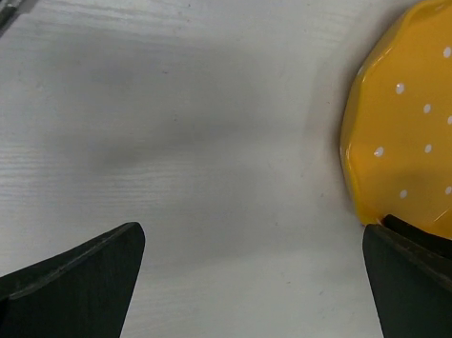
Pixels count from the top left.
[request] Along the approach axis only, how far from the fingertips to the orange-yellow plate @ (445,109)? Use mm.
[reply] Something like 139 mm.
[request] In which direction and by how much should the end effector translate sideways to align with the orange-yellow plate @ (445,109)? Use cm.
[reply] 13.8 cm right, roughly.
